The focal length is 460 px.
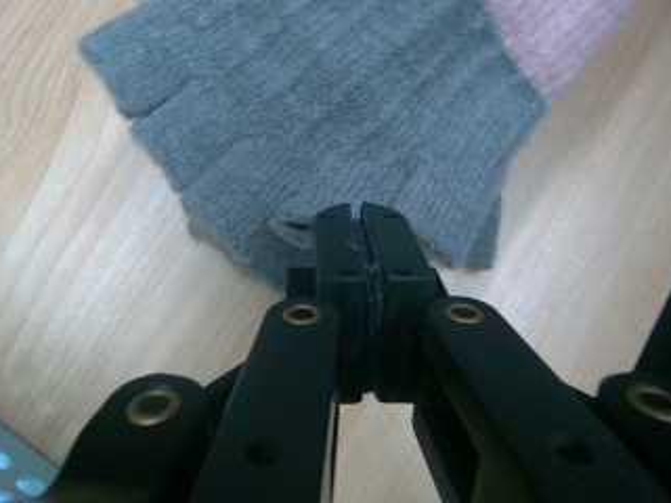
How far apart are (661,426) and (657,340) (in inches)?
6.91

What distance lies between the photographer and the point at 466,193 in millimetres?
173

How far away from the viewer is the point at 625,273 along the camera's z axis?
18.8 centimetres

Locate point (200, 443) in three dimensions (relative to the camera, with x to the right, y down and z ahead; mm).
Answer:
(-18, 25, 60)

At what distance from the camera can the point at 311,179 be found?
0.174 metres

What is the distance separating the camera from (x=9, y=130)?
0.190 metres

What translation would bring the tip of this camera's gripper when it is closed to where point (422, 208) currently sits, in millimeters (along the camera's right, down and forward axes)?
(25, -18, 56)

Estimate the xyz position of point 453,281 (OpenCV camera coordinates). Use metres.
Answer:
(0.047, 0.012, 0.184)

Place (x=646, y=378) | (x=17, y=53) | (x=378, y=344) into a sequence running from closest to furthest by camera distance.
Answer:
(x=646, y=378) → (x=378, y=344) → (x=17, y=53)

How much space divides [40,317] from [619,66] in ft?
0.881

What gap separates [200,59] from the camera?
18.3 cm

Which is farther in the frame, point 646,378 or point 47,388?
point 47,388

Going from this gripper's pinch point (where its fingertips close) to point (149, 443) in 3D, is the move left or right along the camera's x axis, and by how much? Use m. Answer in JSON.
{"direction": "left", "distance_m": 0.030}

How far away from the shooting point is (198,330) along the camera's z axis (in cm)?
17.7

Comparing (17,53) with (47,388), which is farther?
(17,53)

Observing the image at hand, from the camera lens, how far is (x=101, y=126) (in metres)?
0.192

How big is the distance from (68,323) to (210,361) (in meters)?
0.058

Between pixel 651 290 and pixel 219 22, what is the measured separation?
0.688 feet

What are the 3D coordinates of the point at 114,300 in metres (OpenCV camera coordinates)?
(-0.088, 0.020, 0.178)

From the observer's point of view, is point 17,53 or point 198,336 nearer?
point 198,336

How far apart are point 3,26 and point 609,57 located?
0.894 ft

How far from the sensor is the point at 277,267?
175mm

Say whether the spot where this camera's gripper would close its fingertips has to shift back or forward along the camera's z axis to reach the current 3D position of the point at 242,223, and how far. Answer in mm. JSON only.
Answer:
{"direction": "forward", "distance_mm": 57}

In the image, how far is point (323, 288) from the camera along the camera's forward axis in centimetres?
8.4

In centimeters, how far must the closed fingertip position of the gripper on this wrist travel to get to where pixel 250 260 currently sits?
7.4

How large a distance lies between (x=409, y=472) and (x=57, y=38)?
0.235 meters

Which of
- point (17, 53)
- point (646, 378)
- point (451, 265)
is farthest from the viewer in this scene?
point (17, 53)
